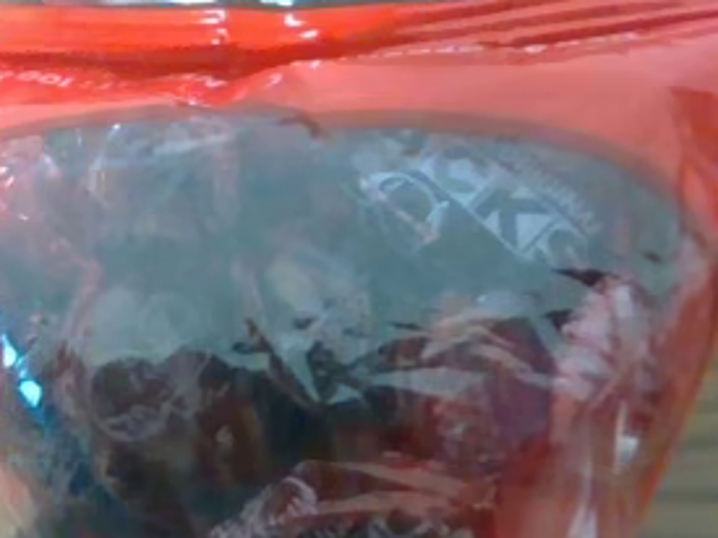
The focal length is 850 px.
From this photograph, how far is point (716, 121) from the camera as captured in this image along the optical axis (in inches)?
5.17

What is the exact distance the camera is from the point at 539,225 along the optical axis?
0.417 ft

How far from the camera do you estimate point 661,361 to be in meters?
0.130

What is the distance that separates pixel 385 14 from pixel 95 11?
0.147ft

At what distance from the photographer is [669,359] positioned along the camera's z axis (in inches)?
5.14

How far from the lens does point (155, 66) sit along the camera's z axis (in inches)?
4.80

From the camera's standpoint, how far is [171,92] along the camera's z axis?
122 mm

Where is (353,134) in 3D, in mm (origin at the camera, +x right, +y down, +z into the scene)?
(-1, -20, 126)

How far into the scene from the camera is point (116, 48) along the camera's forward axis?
0.122m

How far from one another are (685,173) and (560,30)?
0.028 m

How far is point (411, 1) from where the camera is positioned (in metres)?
0.130

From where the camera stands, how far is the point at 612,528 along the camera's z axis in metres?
0.129

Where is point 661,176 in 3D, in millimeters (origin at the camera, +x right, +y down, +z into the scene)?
(43, -13, 131)

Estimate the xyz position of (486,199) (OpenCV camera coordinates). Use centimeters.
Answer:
(1.8, -1.0, 12.6)

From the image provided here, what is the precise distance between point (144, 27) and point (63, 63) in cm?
1.3
